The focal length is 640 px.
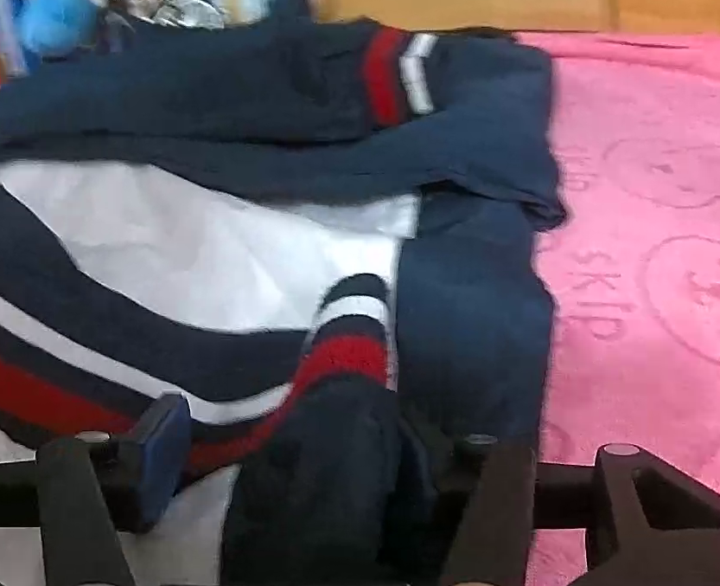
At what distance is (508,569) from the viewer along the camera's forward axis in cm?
6.4

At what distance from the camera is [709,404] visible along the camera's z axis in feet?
0.571

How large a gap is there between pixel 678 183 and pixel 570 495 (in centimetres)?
24.0

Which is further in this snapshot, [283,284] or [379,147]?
[379,147]

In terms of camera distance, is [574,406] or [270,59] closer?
[574,406]

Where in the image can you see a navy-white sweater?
(187, 259)

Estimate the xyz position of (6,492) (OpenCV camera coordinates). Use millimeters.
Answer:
(-49, 29, 78)

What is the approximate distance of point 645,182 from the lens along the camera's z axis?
28.4 centimetres

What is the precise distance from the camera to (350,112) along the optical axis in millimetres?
337

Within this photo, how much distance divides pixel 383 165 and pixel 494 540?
0.227m

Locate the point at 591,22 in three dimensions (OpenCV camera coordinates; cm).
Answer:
(19.7, -21.9, 48.2)

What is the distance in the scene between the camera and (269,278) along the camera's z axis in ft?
0.748

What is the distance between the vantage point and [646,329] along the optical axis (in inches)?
8.03

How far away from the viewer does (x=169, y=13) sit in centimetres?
56.9

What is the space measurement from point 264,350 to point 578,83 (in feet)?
1.046

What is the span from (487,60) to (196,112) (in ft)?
0.575

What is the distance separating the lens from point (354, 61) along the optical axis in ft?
1.177

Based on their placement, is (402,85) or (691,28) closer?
(402,85)
